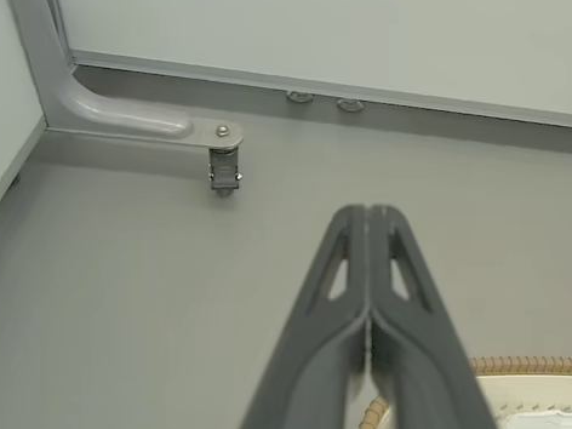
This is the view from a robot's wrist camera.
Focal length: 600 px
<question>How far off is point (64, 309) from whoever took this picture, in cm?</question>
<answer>about 60.1 cm</answer>
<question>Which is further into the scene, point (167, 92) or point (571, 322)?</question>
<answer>point (167, 92)</answer>
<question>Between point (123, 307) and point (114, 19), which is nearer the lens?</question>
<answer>point (123, 307)</answer>
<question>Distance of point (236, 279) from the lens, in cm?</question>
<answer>about 63.3 cm</answer>
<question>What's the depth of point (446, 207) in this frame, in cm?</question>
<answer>about 71.6 cm</answer>
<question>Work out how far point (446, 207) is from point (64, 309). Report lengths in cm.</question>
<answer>about 43.8 cm</answer>
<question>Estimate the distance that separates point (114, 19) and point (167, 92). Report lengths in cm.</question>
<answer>about 14.3 cm</answer>
